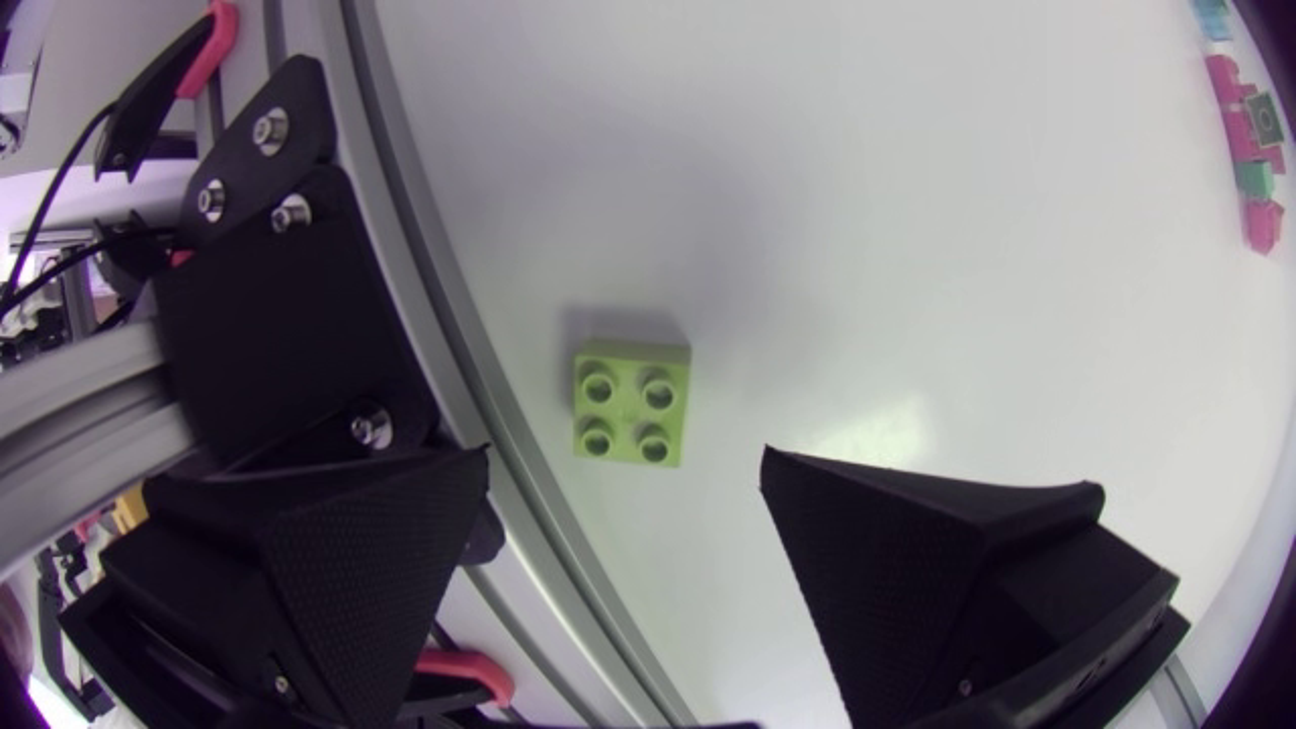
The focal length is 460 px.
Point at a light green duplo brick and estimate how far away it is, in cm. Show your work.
Location: (632, 375)
Edges: (575, 398), (684, 407)
Size in the image = √((684 − 575)² + (407 − 398)²) = 109 px
Physical size ≈ 2.9 cm
Distance from the camera = focal length × physical size / size in the image = 460 × 2.9 / 109 = 12.2 cm
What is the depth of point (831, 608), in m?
0.07
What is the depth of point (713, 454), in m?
0.14
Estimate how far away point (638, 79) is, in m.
0.12
